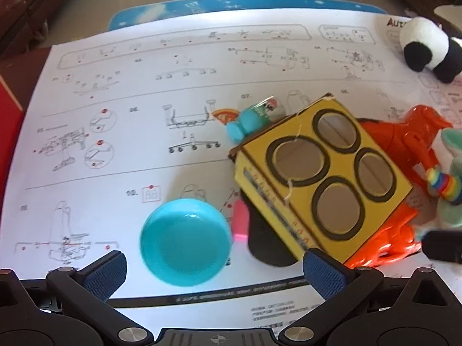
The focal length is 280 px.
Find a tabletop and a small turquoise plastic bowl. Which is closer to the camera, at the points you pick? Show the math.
Tabletop: at (128, 162), depth ≈ 28.5 cm
Small turquoise plastic bowl: at (184, 241), depth ≈ 24.2 cm
Depths: 24.2 < 28.5
Closer to the camera: small turquoise plastic bowl
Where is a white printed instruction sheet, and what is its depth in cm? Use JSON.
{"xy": [148, 78], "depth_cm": 34.4}
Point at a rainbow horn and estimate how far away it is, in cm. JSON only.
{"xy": [445, 184], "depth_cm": 18.2}
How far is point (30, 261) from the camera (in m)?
0.235
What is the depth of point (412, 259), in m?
0.227
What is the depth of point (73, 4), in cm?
146.6
